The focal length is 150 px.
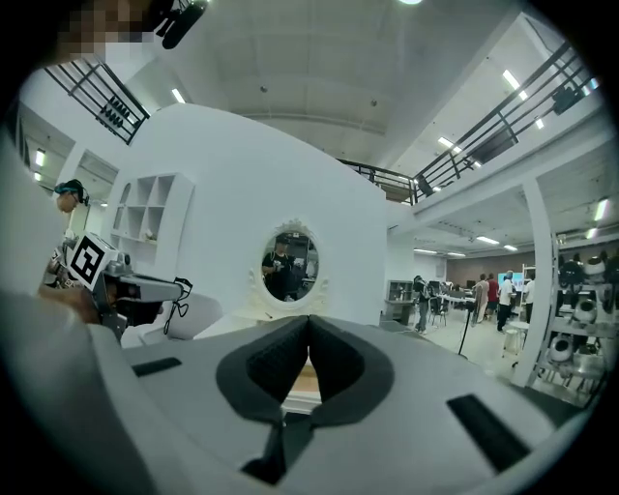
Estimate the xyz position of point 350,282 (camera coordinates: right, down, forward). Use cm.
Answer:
(35.0, 31.9, 115.9)

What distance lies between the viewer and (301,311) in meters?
1.075

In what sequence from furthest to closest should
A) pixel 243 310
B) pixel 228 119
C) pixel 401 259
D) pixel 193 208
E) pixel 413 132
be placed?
pixel 401 259, pixel 413 132, pixel 228 119, pixel 193 208, pixel 243 310

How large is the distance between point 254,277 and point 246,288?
0.407 ft

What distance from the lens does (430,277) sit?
4.550m

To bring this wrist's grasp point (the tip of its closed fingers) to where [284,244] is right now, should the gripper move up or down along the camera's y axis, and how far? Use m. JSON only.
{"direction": "up", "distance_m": 0.055}

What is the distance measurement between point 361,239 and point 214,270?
4.219 ft

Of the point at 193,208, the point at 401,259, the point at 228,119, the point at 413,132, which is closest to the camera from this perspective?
the point at 193,208

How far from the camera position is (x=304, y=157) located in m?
1.284

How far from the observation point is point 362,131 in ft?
13.839

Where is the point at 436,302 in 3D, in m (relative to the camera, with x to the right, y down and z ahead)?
(3.263, 1.472, 2.855)

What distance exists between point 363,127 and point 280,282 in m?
5.661

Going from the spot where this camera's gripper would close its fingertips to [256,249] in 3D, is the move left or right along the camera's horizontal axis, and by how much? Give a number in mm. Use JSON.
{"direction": "left", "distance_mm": 409}

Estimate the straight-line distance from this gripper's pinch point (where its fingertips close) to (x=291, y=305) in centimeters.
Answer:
108.2

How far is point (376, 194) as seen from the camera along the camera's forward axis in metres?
1.302

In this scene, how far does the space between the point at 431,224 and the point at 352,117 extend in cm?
412.5

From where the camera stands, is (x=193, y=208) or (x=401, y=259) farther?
(x=401, y=259)

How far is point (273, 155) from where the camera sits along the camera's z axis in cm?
126.7

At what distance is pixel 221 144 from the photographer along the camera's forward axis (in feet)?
4.127

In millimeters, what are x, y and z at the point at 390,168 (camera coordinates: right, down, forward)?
(3011, -2782, 4601)

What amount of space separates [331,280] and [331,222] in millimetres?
479

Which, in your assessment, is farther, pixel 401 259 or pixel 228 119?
pixel 401 259

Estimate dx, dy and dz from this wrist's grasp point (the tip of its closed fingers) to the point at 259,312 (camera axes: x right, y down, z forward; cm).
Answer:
(-37.3, 48.3, 94.3)

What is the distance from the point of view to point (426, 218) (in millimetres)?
2638

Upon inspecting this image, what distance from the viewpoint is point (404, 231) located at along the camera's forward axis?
3.834 metres

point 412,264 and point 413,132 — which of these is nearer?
point 413,132

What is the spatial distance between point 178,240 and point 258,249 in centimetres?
80.8
